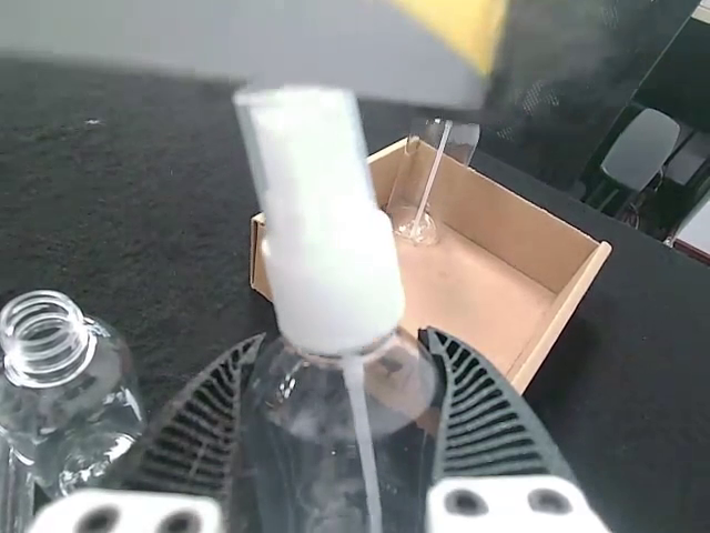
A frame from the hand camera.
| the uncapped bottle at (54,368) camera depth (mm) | 145 |
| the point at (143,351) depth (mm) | 253 |
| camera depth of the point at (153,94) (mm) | 412 |
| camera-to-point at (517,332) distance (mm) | 300 |
